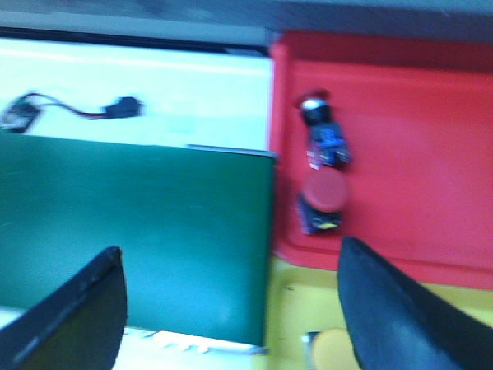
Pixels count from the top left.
### How far should I advance the hand so its fingertips are level with the red button in inches? Answer in a sentence.
Measured along the approach axis, the fingertips are short of the red button by 7.8in.

### How far should I advance the hand so its fingertips are level with the red tray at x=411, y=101 in inches? Answer in a sentence.
Measured along the approach axis, the fingertips are short of the red tray by 13.1in.

### Where's the red tray relative to the claw, left or right? Answer in a sentence.
The red tray lies to the gripper's right.

### Quick one: lateral offset from the jaws to the red button in inches? Answer in a sentence.
Laterally, the red button lies away from the gripper tips by 2.9in to the right.

